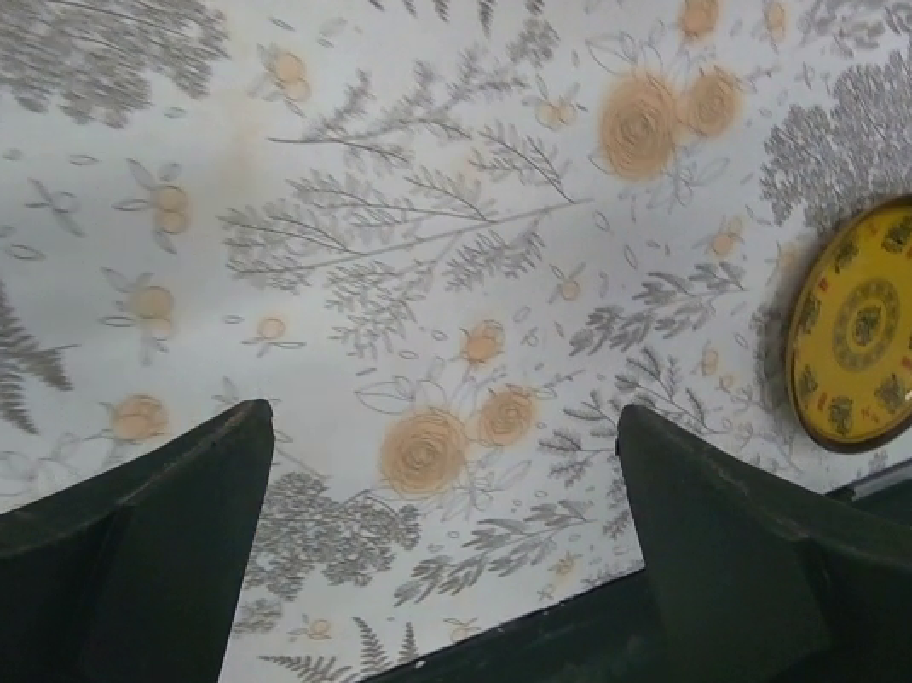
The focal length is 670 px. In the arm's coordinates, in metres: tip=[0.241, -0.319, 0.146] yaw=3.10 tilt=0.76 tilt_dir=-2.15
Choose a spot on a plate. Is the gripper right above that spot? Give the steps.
Plate: at (882, 312)
Where the gripper would land: (307, 316)
Error right in the image ~ 0.333 m
Error up in the image ~ -0.023 m
Image right, in the arm's axes = (cos(yaw), sin(yaw)) = (cos(3.10), sin(3.10)) = (-0.999, 0.042)
Image up, in the arm's axes = (-sin(yaw), cos(yaw)) = (-0.042, -0.999)
Move = error right * image right + error up * image up = 0.333 * (-0.999, 0.042) + (-0.023) * (-0.042, -0.999) = (-0.332, 0.037) m
New position = tip + move = (0.241, -0.319) + (-0.332, 0.037) = (-0.091, -0.282) m
Distance to move = sqrt((-0.332)**2 + 0.037**2) = 0.334 m
Lined up (within 0.02 m)? 0.334 >= 0.02, so no
